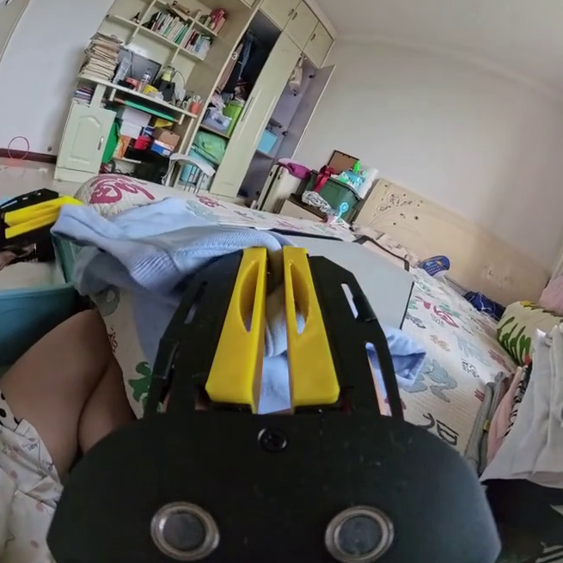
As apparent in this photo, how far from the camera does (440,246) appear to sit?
2.434 meters

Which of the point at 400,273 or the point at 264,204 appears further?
the point at 264,204

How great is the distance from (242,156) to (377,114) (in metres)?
2.014

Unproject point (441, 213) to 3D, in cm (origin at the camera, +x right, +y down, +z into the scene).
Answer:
(187.3, -74.7, 241.6)

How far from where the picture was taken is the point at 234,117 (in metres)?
2.767

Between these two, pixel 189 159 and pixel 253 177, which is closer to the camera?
pixel 189 159

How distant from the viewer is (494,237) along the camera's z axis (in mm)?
2103

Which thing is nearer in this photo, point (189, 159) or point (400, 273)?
point (400, 273)

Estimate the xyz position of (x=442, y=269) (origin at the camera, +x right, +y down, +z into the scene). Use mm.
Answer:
(1770, -95, 2353)

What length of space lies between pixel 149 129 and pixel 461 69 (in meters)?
4.280

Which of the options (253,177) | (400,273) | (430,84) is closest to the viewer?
(400,273)

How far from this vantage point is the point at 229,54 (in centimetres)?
211.3

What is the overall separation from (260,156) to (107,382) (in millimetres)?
3856

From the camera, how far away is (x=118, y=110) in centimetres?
193.0

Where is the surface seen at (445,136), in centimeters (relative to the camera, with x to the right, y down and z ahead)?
(206.2, -173.6, 227.0)

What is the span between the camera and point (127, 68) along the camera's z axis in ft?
5.451

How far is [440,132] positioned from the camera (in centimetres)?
230.0

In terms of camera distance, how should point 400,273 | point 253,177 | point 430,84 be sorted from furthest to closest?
1. point 253,177
2. point 430,84
3. point 400,273

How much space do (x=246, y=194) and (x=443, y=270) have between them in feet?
10.056

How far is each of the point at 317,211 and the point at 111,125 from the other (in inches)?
96.93

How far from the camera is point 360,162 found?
9.576 feet

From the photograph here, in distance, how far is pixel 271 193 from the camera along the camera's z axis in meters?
3.122

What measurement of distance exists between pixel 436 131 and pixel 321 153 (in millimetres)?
1619
